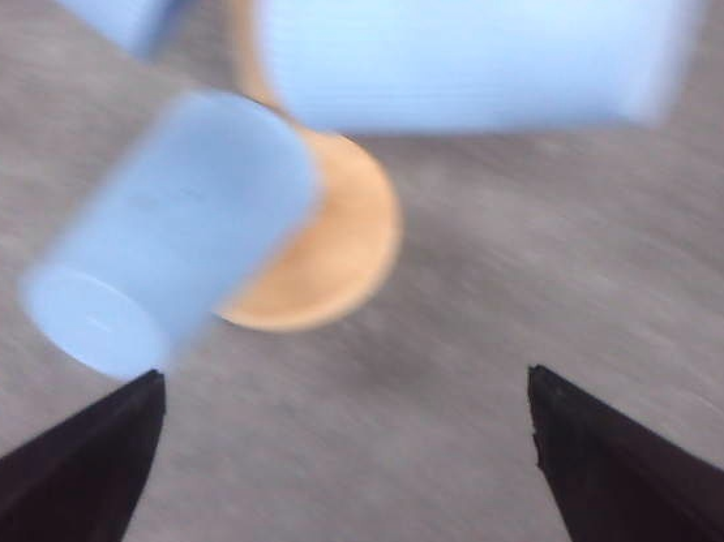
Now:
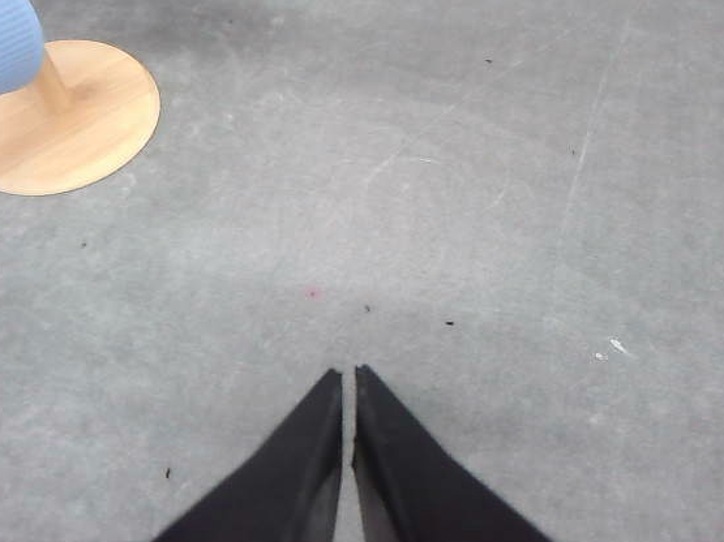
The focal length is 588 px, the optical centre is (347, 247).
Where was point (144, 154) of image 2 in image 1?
[369, 301]
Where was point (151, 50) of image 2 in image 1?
[400, 155]
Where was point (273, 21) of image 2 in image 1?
[548, 149]
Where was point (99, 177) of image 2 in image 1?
[317, 318]
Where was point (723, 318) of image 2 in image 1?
out of view
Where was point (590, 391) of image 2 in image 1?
out of view
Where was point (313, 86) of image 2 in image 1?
[578, 255]
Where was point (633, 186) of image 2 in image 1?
out of view
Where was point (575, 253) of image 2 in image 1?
out of view
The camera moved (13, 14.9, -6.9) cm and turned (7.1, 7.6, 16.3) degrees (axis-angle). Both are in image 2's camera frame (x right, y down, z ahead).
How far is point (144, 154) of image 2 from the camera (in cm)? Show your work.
Same point in image 1: (369, 301)
Lens distortion: small
With the camera's turn undone = (369, 301) rotated by (-7.1, -7.6, -16.3) degrees = (317, 378)
Parallax in y = 378 - 154 = 224 px
Pixels from centre = 378 - 247 = 131 px
Depth = (focal length · move down - pixels from centre · move ahead) / parallax = (588 · 14.9 - 131 · (-6.9)) / 224 = (8761.2 - (-903.9)) / 224 = 9665.1 / 224 = 43.1 cm
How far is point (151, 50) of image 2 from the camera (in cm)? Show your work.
Same point in image 1: (400, 155)
Lens distortion: small
With the camera's turn undone = (400, 155) rotated by (-7.1, -7.6, -16.3) degrees = (305, 228)
Parallax in y = 228 - 50 = 178 px
Pixels from centre = 228 - 247 = -19 px
Depth = (focal length · move down - pixels from centre · move ahead) / parallax = (588 · 14.9 - (-19) · (-6.9)) / 178 = (8761.2 - 131.1) / 178 = 8630.1 / 178 = 48.5 cm
